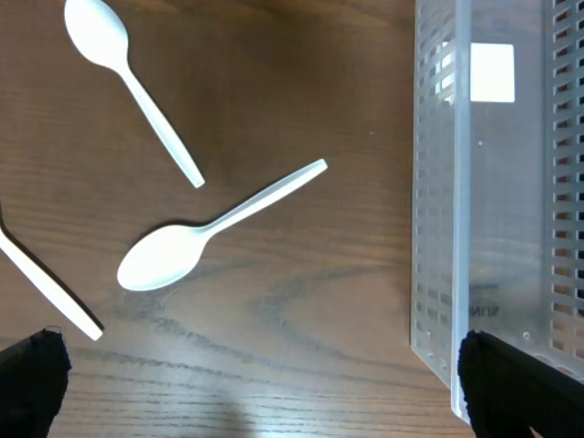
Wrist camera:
The gripper should point straight at the white container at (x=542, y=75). How far must it move in each in-plane direction? In mm, please. No need to be exact. right by 219 millimeters / up by 21 millimeters
I need the approach-axis distance from the fingertips to the white container. In mm, please. No need to be exact. 264 millimeters
